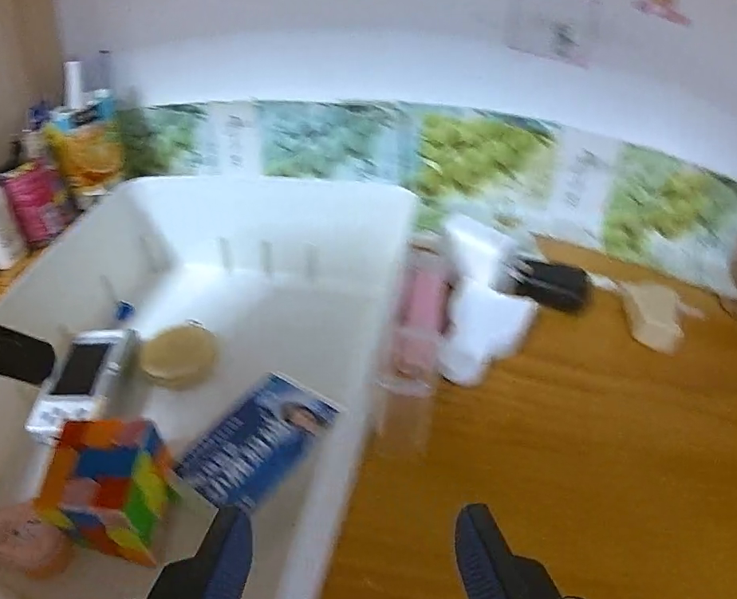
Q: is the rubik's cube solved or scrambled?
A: it's scrambled, with mixed colours on its faces.
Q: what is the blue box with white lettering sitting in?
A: it's sitting in the big white plastic bin.
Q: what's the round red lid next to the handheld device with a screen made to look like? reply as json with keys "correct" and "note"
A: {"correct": false, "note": "the round thing next to the device is tan or yellowish, not red"}
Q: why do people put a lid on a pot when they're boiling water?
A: the lid keeps the heat in, so the water boils faster.
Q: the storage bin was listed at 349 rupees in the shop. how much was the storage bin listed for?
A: it was listed at 349 rupees.
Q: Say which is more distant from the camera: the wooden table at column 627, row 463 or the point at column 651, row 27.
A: Given the wooden table at column 627, row 463 and the point at column 651, row 27, the farther one from the lens is the point at column 651, row 27.
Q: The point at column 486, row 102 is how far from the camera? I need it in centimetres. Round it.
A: From the viewpoint of this photo, the point at column 486, row 102 is 42cm away.
